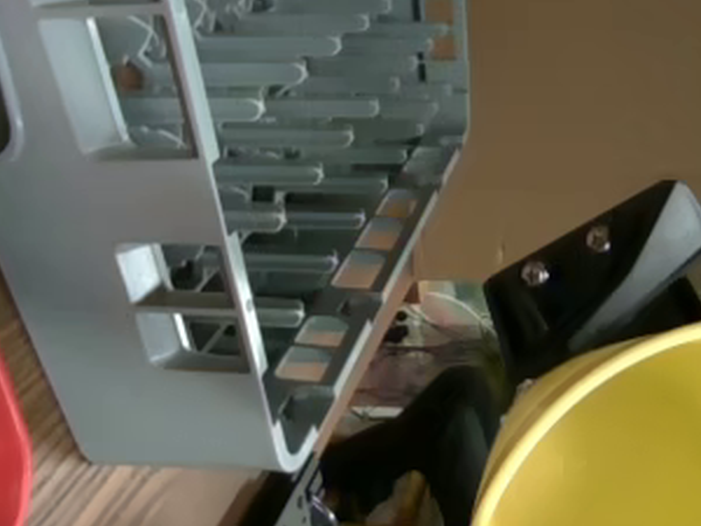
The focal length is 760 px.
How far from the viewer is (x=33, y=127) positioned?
0.948 ft

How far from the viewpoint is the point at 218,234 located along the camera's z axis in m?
0.292

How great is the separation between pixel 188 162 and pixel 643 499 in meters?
0.199

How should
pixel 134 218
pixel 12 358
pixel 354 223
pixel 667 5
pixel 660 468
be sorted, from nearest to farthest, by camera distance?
pixel 660 468 → pixel 134 218 → pixel 12 358 → pixel 354 223 → pixel 667 5

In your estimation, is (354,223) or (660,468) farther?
(354,223)

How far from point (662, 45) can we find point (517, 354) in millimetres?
661

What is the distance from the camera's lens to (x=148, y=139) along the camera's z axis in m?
0.285

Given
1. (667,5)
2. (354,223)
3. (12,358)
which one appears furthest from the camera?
(667,5)

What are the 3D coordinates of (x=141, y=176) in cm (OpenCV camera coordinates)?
(-7.3, -3.0, 28.7)

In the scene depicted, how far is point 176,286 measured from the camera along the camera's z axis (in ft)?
1.059

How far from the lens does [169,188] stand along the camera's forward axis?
0.942 feet

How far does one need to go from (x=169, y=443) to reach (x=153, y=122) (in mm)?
155

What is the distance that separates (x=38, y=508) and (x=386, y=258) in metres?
0.223

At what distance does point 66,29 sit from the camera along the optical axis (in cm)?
26.7

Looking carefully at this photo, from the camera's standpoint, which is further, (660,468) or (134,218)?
(134,218)

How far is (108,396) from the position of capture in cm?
35.1

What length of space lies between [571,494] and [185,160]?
19.1 cm

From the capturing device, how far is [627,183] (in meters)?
0.789

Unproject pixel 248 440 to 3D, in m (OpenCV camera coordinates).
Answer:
(-0.044, 0.080, 0.348)

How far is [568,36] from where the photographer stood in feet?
2.475

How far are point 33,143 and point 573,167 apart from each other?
623 millimetres

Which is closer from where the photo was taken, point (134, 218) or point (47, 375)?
point (134, 218)

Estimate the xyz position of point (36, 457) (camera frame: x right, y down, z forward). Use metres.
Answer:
(-0.135, 0.085, 0.348)
